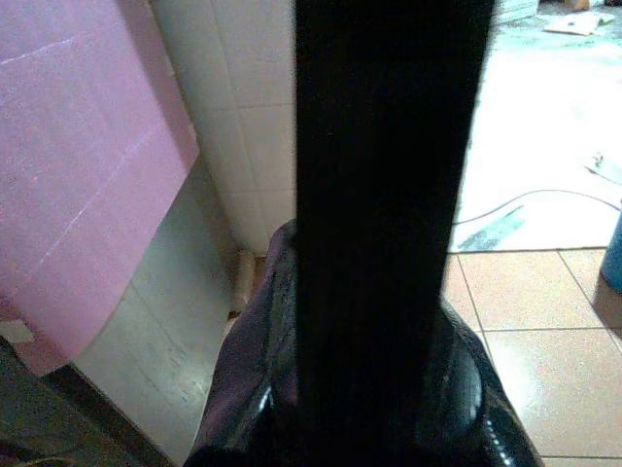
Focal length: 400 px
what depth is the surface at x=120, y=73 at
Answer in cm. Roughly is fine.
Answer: It's roughly 61 cm from the lens.
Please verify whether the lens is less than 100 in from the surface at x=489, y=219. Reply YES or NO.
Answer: YES
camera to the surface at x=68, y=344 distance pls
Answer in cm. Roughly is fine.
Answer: 46 cm.
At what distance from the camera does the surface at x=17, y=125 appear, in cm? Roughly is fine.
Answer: 43 cm from the camera.
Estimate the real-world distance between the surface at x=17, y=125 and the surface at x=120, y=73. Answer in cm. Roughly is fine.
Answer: Close to 23 cm.
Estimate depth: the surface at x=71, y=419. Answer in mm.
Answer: 573 mm, roughly.
